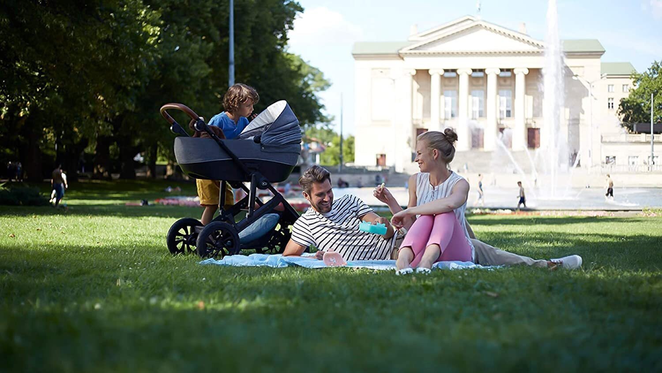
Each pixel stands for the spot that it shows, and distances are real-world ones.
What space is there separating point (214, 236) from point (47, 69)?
12639mm

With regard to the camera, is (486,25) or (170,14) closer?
(170,14)

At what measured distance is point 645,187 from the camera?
3000cm

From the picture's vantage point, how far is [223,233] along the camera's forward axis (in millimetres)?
7867

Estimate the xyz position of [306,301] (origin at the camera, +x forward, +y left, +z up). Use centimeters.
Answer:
(464, 14, -67)

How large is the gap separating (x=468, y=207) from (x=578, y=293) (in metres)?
21.8

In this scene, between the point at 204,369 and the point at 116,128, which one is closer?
the point at 204,369

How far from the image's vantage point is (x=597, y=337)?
141 inches

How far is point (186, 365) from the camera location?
9.34 feet

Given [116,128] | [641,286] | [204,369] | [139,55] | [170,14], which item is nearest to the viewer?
[204,369]

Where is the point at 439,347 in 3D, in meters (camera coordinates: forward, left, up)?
(3.22, -0.44, -0.65)

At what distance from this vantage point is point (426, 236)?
6410 mm

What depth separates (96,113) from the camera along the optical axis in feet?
78.7

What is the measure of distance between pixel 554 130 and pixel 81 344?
1939 inches

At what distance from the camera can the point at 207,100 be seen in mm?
34375

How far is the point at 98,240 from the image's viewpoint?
404 inches

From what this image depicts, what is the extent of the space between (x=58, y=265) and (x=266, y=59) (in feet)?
108

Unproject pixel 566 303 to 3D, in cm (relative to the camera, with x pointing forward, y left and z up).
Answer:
(458, -136, -67)

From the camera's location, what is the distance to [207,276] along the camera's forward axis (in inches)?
239

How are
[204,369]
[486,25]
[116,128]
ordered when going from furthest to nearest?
[486,25] > [116,128] > [204,369]

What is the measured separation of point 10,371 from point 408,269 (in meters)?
3.64

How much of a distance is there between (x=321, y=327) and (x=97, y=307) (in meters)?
1.35

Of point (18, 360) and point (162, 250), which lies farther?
point (162, 250)
